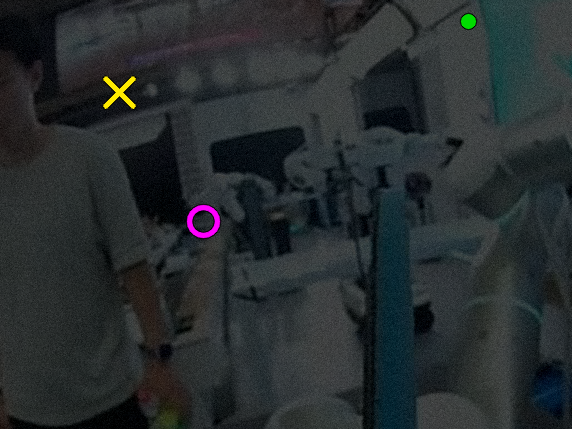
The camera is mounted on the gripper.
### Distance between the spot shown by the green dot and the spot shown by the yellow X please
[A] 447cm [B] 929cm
[A]

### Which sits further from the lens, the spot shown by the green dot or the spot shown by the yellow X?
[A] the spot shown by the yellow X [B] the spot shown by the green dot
[A]

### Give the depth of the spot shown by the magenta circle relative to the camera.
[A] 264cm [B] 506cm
[B]

